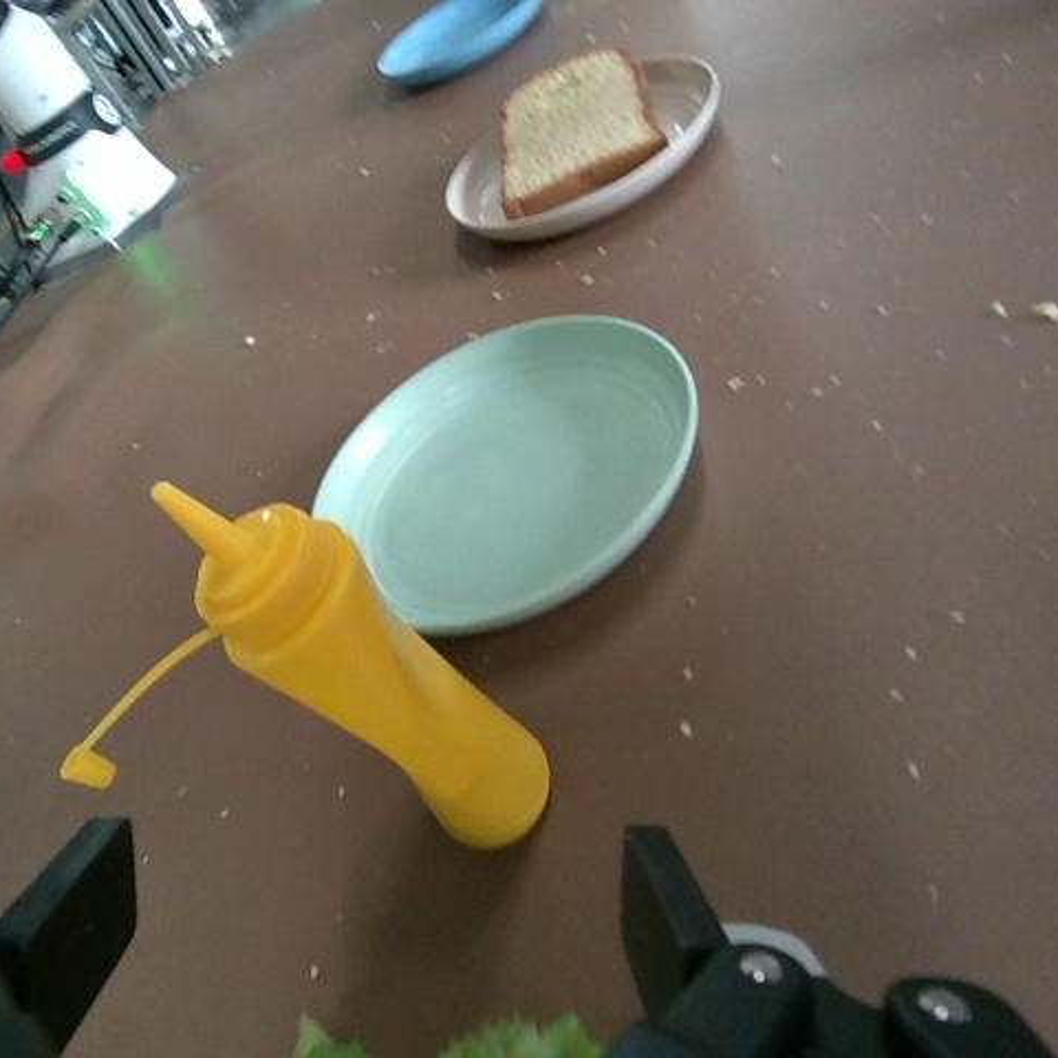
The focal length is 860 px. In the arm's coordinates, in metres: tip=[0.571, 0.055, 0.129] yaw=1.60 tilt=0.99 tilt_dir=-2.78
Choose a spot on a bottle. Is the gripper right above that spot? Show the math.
Bottle: at (300, 618)
Going straight down, the gripper lands at: (612, 1025)
Error right in the image ≈ -0.026 m
Error up in the image ≈ 0.066 m
Image right, in the arm's axes = (cos(yaw), sin(yaw)) = (cos(1.60), sin(1.60)) = (-0.029, 1.000)
Image up, in the arm's axes = (-sin(yaw), cos(yaw)) = (-1.000, -0.029)
Move = error right · image right + error up · image up = -0.026 · (-0.029, 1.000) + 0.066 · (-1.000, -0.029) = (-0.065, -0.028) m
New position = tip + move = (0.571, 0.055) + (-0.065, -0.028) = (0.506, 0.027) m
Length of the move = √((-0.065)² + (-0.028)²) = 0.071 m
Lined up (within 0.02 m)? 0.071 ≥ 0.02, so no
